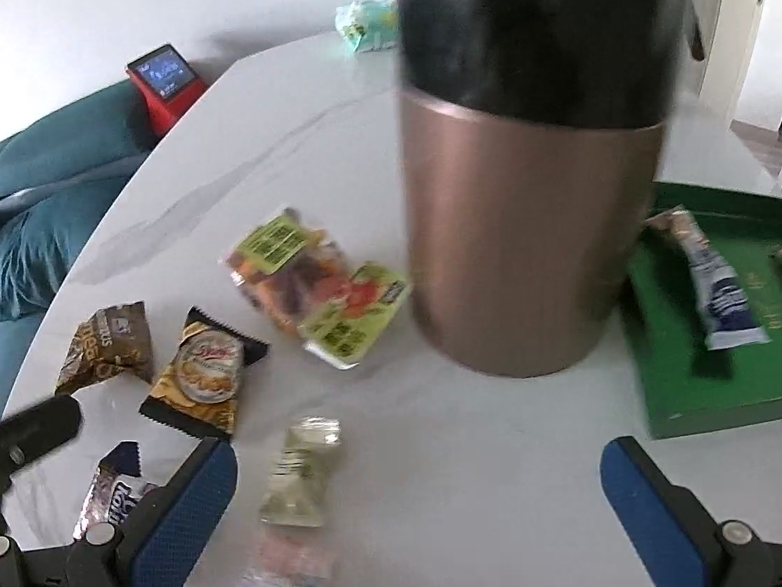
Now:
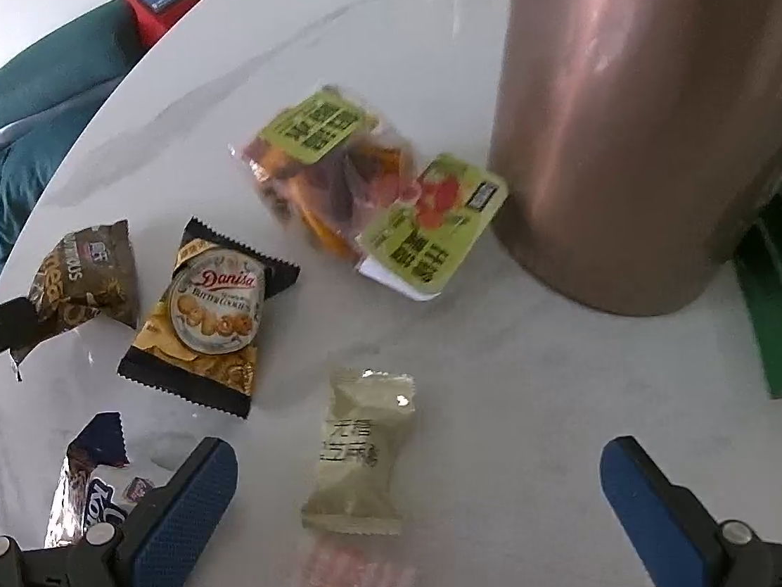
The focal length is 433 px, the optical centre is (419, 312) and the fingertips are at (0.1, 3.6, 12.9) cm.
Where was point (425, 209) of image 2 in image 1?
[352, 303]
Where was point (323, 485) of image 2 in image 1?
[274, 492]
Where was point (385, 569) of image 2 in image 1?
[313, 554]
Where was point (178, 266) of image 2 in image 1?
[182, 341]
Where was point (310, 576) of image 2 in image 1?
[261, 556]
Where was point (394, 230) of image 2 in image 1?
[327, 320]
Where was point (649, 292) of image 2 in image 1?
[524, 360]
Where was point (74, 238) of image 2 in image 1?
[104, 314]
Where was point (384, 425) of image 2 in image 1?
[316, 453]
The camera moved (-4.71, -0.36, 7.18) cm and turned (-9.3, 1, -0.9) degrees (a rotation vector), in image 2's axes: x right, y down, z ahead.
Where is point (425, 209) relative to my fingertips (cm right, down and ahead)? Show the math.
Match in image 1: (352, 303)
Lens distortion: small
Without the rotation = (352, 303) rotated by (9.3, -1, 0.9) degrees = (344, 231)
Parallax in x = 344 - 425 = -81 px
Pixels from centre = 344 - 419 = -75 px
Depth = (focal length * move right - pixels from centre * move ahead) / parallax = (433 * (-4.71) - (-75) * 7.18) / (-81) = (-2039.43 - (-538.5)) / (-81) = -1500.93 / (-81) = 18.5 cm
Right of the camera = (x - centre x) * depth / focal length = (425 - 419) * 18.5 / 433 = 0.3 cm
Down from the camera = (y - centre y) * depth / focal length = (209 - 312) * 18.5 / 433 = -4.4 cm
Offset = (right, down, depth) - fingertips = (0.3, -4.4, 18.5) - (0.1, 3.6, 12.9) = (0.2, -8.0, 5.6) cm
Between the fingers? no
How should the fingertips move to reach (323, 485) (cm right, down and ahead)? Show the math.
Match in image 1: (274, 492)
Lens distortion: too large to triangulate
Depth by eye ≈ 14.6 cm
Right of the camera ≈ -3.5 cm
Down from the camera ≈ 6.3 cm
Offset = (right, down, depth) - fingertips = (-3.5, 6.3, 14.6) - (0.1, 3.6, 12.9) = (-3.6, 2.7, 1.7) cm
Between the fingers? no
